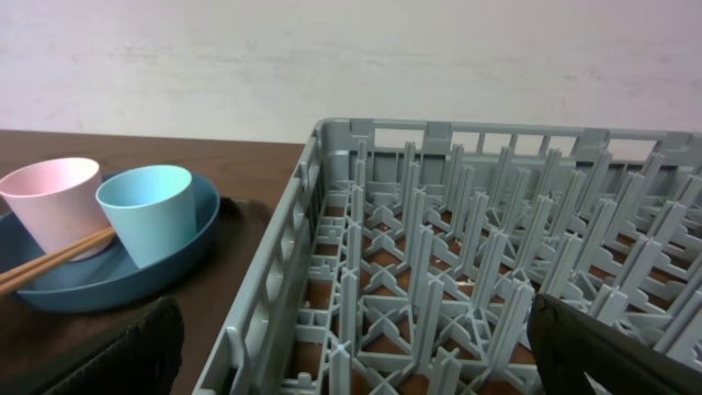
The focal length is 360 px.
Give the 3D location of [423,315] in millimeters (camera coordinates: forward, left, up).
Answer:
(233, -50, -78)

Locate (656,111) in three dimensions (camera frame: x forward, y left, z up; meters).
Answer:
(0.549, -0.481, 0.132)

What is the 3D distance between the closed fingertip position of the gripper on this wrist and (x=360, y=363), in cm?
17.4

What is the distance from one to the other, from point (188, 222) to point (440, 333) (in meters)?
0.24

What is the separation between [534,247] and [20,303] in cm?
45.7

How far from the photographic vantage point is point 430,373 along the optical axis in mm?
249

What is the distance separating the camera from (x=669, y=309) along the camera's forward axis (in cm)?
28.8

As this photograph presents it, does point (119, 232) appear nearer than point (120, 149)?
Yes

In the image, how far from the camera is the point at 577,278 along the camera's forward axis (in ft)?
1.08

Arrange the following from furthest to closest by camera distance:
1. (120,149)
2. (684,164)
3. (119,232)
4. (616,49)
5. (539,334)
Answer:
(120,149)
(616,49)
(684,164)
(119,232)
(539,334)

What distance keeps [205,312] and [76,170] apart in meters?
0.20

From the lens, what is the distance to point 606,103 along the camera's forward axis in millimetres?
549

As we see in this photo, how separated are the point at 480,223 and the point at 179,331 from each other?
273 millimetres

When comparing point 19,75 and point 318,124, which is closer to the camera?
point 318,124

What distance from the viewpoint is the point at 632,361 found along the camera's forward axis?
6.2 cm

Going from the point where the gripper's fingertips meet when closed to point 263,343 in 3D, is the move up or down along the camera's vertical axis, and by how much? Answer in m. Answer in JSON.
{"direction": "down", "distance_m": 0.052}

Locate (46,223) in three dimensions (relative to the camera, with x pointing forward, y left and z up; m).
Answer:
(0.311, 0.266, -0.024)

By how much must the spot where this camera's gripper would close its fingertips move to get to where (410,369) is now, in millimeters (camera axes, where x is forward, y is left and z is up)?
(152, -44, -86)

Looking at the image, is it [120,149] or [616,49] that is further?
[120,149]

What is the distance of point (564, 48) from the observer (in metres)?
0.52

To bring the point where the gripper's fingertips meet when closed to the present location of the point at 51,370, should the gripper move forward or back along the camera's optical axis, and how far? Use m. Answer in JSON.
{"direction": "back", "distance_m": 0.036}

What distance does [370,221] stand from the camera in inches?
15.92

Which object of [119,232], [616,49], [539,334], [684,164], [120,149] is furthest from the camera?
[120,149]

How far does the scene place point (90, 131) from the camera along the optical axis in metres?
0.66

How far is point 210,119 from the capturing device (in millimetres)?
624

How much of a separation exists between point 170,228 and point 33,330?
0.13m

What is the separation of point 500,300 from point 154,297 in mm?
305
